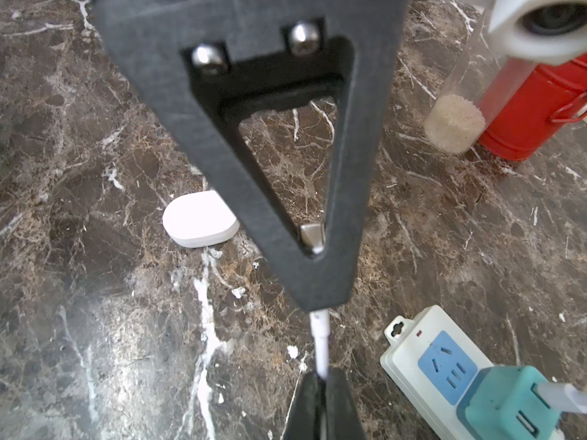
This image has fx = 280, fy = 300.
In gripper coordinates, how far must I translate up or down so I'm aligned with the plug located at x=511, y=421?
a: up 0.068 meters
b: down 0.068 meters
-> b
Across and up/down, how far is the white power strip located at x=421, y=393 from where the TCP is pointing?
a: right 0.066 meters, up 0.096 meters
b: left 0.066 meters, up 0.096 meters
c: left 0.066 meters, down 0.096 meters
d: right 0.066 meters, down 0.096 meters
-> d
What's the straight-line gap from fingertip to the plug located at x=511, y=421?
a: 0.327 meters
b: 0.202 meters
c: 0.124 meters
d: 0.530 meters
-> c
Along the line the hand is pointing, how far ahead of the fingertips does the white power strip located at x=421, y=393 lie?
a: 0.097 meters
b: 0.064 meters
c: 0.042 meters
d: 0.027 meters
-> b
